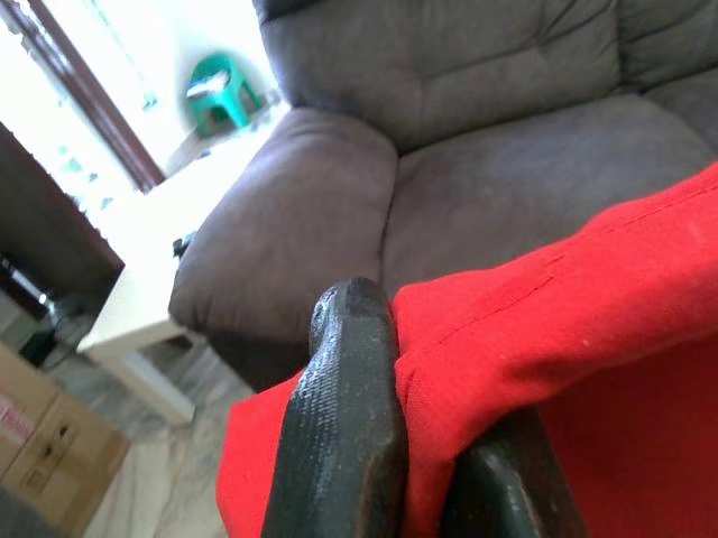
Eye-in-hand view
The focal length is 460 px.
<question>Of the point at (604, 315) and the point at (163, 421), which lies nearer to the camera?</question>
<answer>point at (604, 315)</answer>
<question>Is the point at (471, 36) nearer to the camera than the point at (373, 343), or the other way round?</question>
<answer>point at (373, 343)</answer>
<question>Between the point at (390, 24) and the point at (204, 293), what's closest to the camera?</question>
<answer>point at (204, 293)</answer>
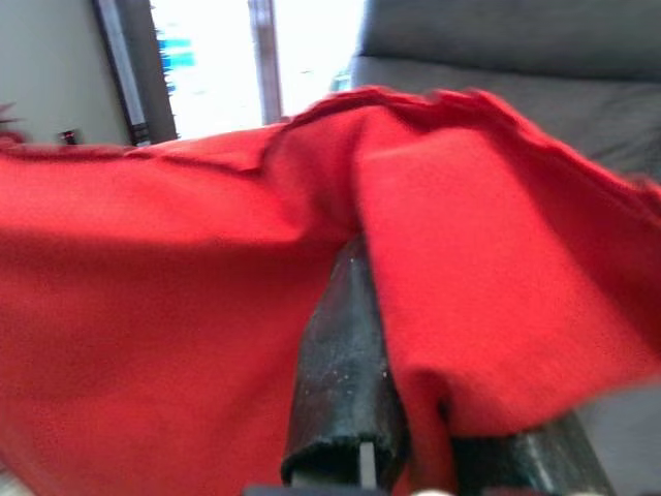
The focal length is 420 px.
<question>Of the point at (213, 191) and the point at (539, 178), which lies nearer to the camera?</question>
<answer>point at (539, 178)</answer>
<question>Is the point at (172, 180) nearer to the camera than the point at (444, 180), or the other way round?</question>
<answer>point at (444, 180)</answer>
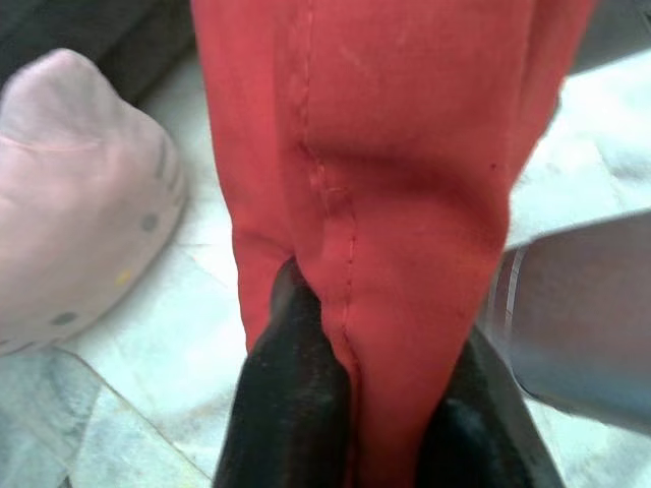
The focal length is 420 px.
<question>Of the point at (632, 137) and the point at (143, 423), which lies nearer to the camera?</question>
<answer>point at (143, 423)</answer>
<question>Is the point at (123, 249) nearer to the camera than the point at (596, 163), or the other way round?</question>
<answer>point at (123, 249)</answer>
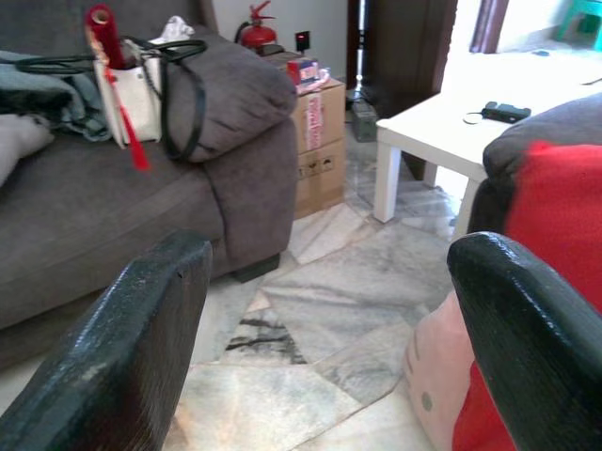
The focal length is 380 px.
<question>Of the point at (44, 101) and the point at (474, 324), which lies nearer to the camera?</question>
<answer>point at (474, 324)</answer>
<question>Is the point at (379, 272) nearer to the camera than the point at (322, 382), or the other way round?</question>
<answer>point at (322, 382)</answer>
